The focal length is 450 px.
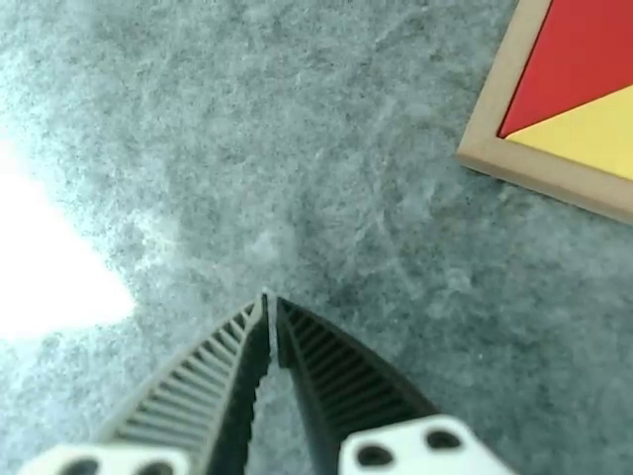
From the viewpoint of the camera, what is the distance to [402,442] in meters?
0.07

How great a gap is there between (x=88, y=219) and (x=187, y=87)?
0.06 metres

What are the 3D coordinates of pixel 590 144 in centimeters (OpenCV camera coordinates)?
(8.1, -2.6, 12.8)

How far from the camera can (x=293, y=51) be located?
160 millimetres

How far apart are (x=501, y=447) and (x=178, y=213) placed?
0.406 feet

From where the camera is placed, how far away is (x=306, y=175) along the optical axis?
15.0 centimetres

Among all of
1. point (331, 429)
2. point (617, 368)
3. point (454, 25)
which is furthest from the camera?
point (454, 25)

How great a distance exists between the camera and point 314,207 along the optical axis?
0.478 feet

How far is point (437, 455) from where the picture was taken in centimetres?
7.0

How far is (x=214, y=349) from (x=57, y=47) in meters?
0.16

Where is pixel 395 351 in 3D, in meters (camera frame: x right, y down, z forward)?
(0.027, 0.035, 0.135)

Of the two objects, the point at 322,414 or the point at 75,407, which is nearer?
the point at 322,414

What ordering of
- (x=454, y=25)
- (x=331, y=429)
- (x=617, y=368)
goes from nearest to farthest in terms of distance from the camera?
(x=331, y=429)
(x=617, y=368)
(x=454, y=25)

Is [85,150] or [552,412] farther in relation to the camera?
[85,150]

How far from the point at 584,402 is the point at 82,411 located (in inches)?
6.07

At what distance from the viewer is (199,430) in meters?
0.08

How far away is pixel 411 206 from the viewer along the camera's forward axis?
13.9 centimetres

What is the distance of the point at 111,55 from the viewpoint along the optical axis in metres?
0.18

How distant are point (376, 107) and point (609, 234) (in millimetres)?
80

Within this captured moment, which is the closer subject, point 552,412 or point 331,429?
point 331,429

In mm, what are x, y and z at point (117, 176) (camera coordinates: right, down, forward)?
(-69, -21, 164)

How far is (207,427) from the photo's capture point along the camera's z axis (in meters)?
0.08

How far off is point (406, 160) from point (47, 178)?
13.2 cm
